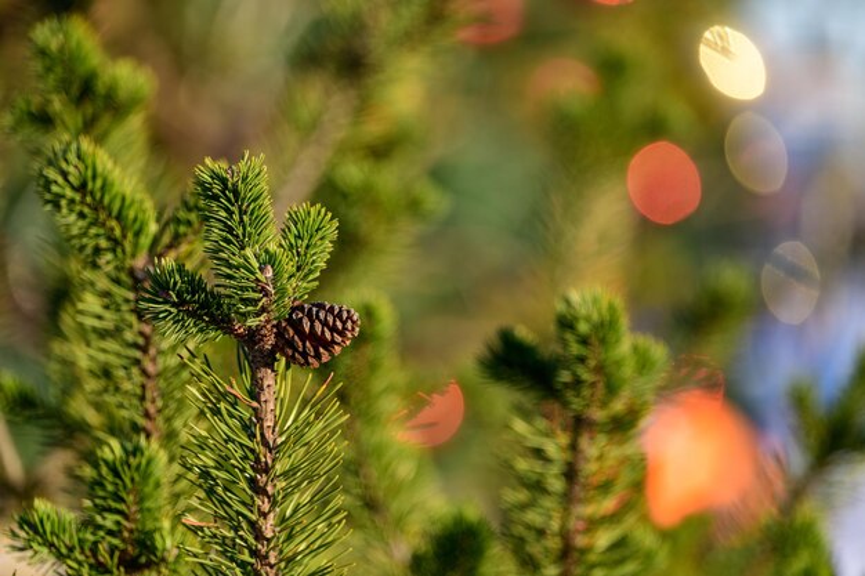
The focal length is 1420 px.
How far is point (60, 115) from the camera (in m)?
0.851
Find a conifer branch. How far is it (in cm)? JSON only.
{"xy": [96, 203], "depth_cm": 73.9}
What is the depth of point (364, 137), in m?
1.102
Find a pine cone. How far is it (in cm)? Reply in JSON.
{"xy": [315, 332], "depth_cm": 67.4}
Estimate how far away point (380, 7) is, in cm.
99.8
